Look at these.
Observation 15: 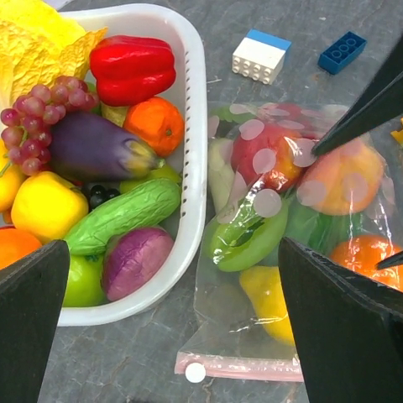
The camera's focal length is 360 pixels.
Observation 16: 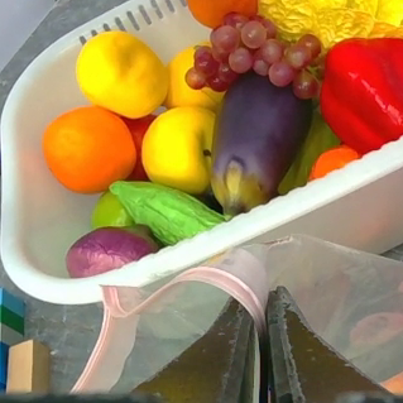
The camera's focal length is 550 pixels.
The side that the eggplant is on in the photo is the right.
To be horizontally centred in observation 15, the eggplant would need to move right.
